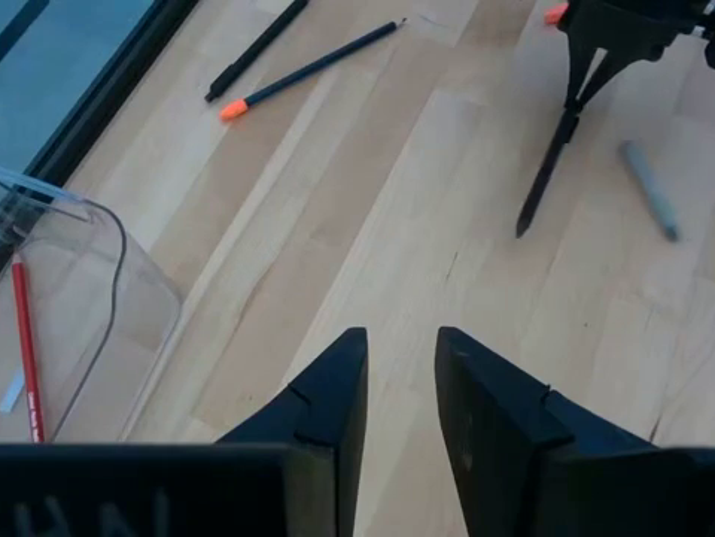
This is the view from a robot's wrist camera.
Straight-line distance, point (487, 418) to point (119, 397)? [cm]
About 33.2 centimetres.
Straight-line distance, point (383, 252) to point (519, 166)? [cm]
About 13.1 centimetres.
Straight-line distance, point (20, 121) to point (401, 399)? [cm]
About 168.6 centimetres.
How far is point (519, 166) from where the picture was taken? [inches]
About 15.1 inches.
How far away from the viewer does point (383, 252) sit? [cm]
About 36.6 centimetres.
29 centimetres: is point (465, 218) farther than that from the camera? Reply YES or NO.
YES.
